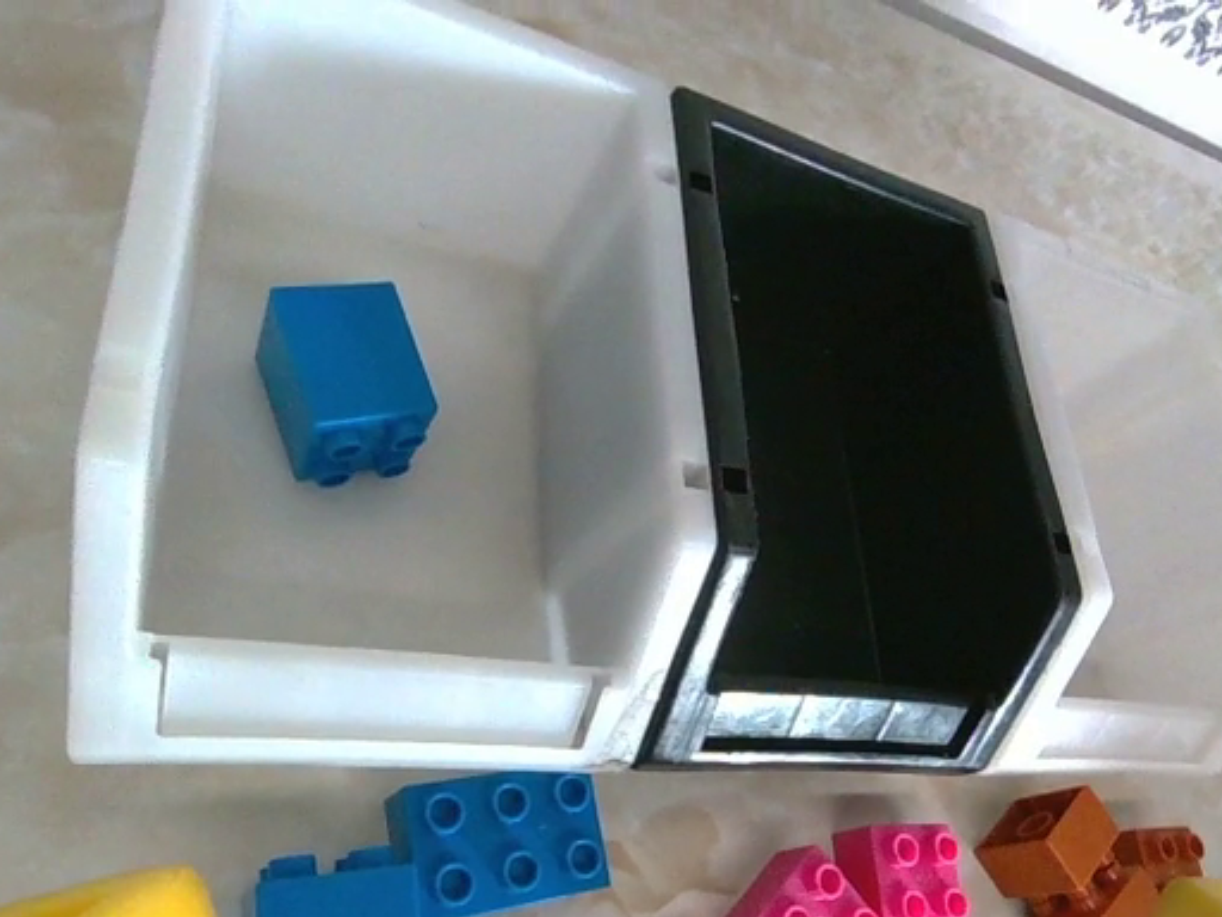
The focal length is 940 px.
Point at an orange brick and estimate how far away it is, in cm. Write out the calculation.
Pixel: (1048, 846)
Edge pixels: (980, 857), (1116, 832)
Size in the image = sqrt((1116 - 980)^2 + (857 - 832)^2) = 138 px
True size: about 4.4 cm
Distance from the camera = focal length * true size / size in the image = 940 * 4.4 / 138 = 30.0 cm
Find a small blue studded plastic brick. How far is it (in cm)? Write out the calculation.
Pixel: (502, 841)
Edge pixels: (484, 776), (510, 909)
Size in the image = sqrt((510 - 484)^2 + (909 - 776)^2) = 136 px
True size: about 3.1 cm
Distance from the camera = focal length * true size / size in the image = 940 * 3.1 / 136 = 21.4 cm
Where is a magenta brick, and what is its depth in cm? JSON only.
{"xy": [905, 865], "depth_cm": 27.1}
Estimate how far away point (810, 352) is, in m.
0.36
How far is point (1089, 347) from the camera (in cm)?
37.6
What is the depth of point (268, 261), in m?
0.27
